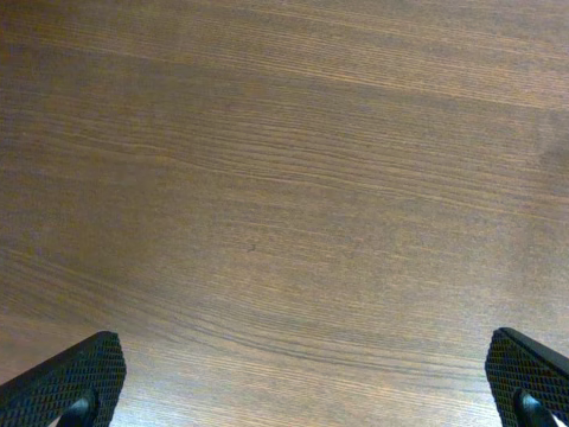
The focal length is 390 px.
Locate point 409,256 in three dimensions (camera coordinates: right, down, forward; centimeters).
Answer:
(11.8, 4.1, 35.5)

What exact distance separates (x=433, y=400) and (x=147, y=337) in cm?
27.7

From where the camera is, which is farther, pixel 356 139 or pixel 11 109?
pixel 11 109

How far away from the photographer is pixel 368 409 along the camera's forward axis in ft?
1.150

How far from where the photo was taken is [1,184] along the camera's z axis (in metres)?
0.416

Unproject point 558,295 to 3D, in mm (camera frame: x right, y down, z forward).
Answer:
(251, 76, 335)

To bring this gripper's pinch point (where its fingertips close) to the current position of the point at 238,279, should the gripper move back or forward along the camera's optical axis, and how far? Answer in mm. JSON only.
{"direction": "forward", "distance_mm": 280}

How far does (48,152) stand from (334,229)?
12.06 inches

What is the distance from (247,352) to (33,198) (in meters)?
0.270

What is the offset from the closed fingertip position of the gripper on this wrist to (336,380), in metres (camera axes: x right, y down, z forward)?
(0.044, 0.122, 0.261)

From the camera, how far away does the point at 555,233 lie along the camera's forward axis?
33.9 centimetres

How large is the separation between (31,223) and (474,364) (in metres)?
0.457

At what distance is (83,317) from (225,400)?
0.164m

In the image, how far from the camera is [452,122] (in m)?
0.359

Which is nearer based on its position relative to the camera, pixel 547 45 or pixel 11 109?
pixel 547 45

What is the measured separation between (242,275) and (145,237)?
105 mm

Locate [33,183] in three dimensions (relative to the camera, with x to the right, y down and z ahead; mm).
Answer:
(-258, -31, 411)

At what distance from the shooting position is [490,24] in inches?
14.20

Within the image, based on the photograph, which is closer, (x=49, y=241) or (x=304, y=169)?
(x=304, y=169)

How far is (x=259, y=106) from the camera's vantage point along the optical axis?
0.385 m

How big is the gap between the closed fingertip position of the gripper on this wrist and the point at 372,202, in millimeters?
283

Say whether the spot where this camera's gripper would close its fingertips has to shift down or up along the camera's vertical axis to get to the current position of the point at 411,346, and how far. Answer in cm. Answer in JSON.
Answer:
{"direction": "down", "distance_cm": 9.0}

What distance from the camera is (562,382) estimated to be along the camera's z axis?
66mm

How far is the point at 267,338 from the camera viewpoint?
1.205ft

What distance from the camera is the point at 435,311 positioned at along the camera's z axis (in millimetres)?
348
